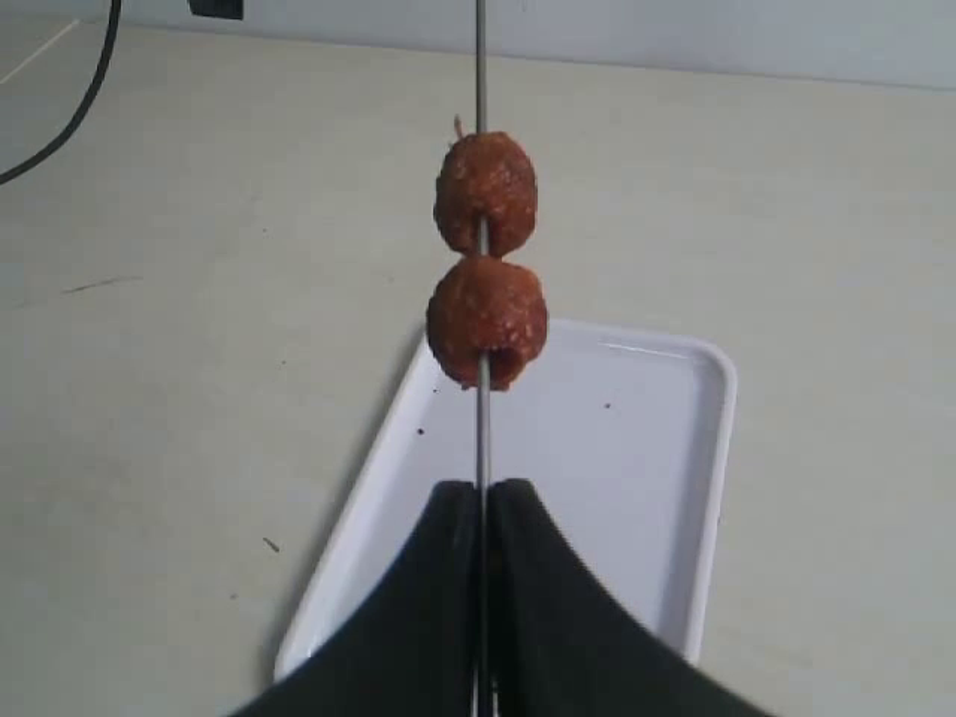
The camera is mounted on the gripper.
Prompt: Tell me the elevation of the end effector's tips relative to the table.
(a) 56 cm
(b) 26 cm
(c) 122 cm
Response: (b)

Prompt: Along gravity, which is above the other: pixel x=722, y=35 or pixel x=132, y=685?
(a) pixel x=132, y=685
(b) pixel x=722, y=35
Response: (b)

